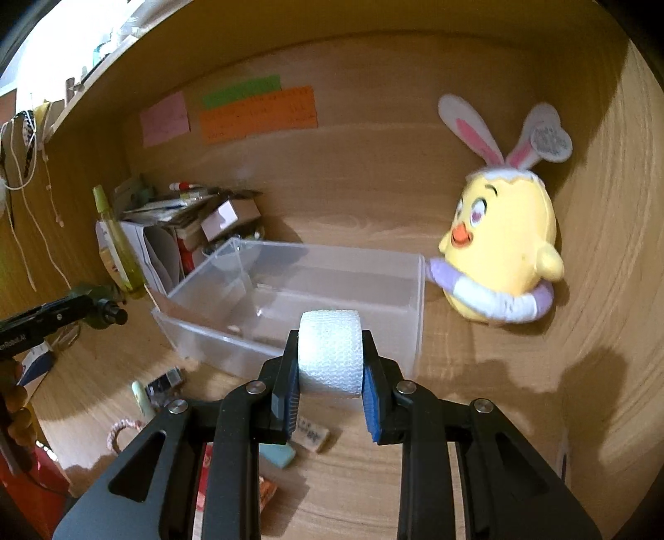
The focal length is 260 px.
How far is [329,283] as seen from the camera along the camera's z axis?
332 mm

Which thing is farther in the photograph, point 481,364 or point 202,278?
point 202,278

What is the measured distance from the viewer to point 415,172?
1.055 feet

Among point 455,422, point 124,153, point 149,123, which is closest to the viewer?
point 455,422

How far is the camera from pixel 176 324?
21.5 cm

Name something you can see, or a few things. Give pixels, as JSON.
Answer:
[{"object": "clear plastic bin", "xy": [415, 307]}]

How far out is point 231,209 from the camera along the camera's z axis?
354 mm

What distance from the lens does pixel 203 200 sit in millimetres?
357

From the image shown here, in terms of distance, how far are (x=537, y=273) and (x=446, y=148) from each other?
0.663ft

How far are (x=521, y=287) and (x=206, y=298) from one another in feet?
1.164

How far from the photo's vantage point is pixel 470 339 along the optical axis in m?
0.255

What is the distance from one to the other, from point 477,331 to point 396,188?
0.728 feet

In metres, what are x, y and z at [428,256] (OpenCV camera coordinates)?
(0.161, -0.031, 0.384)

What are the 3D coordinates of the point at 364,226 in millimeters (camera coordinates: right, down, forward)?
(58, -78, 391)

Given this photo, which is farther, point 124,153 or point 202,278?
point 124,153

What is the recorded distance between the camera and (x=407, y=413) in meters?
0.066

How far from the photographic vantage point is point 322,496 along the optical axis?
0.144 metres

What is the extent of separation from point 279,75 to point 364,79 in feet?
0.407
